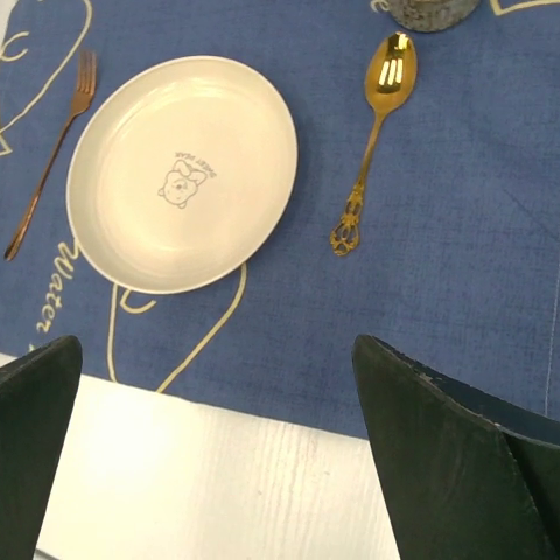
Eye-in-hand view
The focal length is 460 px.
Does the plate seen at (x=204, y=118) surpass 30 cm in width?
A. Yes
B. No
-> B
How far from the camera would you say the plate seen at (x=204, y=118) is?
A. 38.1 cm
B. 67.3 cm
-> A
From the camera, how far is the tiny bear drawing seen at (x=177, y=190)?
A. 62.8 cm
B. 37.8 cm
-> B
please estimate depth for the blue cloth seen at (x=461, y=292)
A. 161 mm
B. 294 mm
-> B
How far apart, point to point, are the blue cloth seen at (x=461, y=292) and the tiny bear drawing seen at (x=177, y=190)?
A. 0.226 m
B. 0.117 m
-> A
